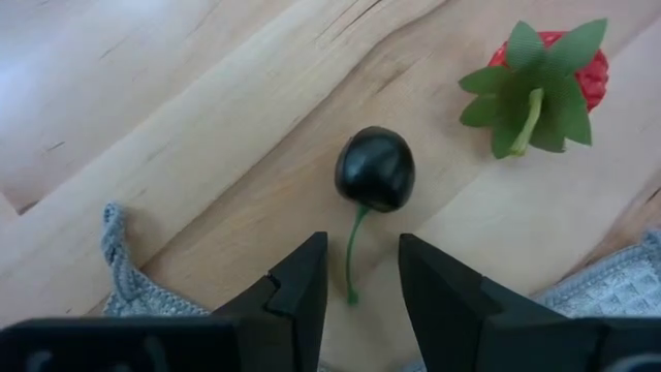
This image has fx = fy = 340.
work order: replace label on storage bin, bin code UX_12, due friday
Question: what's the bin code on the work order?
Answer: UX_12

Question: My fingers need to get to the dark cherry @ (376, 168). Left or right, up or down, forward or back, by how much each, in millimeters? No need to be exact. Reply in plain English.
Answer: It needs 2 millimeters right, 27 millimeters up and 2 millimeters back.

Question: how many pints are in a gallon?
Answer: there are 8 pints in a gallon.

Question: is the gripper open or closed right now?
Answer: it's open

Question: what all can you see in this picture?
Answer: a dark cherry with a green stem, a red strawberry-like fruit with green leaves, some grey-blue cloth and the black gripper fingers.

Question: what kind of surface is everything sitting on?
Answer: a light wooden surface

